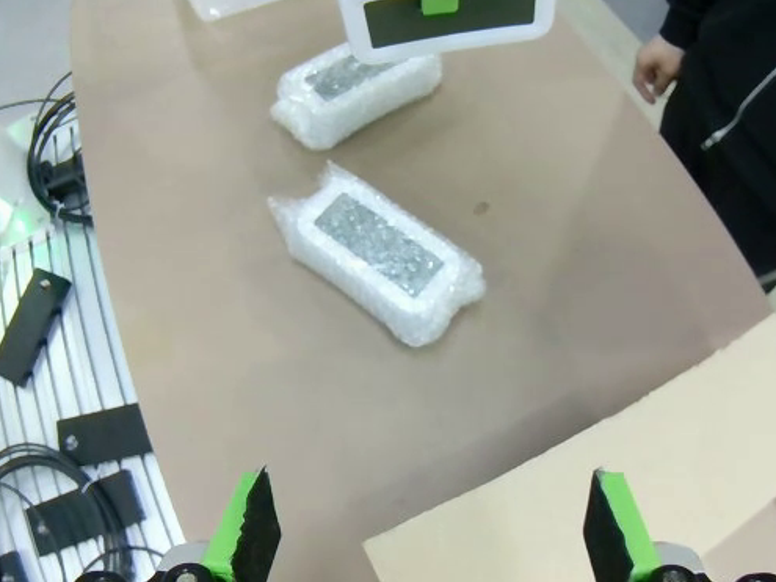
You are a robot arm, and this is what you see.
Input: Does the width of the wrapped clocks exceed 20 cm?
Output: No.
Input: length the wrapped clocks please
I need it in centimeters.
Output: 15.7 cm.
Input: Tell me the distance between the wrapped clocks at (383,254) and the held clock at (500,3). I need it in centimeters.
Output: 21.6 cm.
